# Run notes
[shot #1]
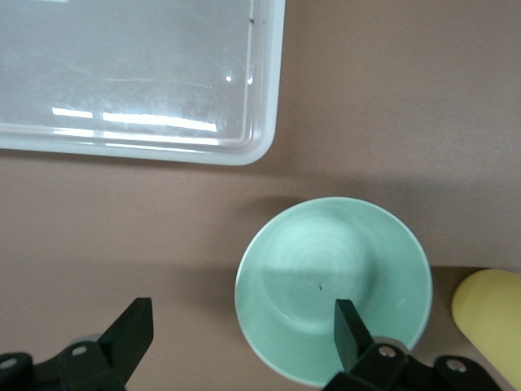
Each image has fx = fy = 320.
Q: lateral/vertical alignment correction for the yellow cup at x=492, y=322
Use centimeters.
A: right: 15.7 and down: 2.0
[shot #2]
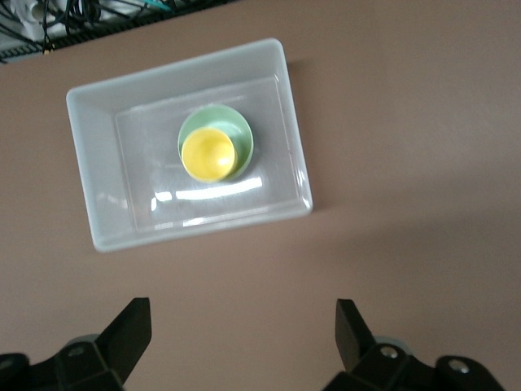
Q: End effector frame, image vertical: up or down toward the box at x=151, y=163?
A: up
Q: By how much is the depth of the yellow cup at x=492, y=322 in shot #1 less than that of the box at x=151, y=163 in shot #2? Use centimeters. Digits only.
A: 34.5
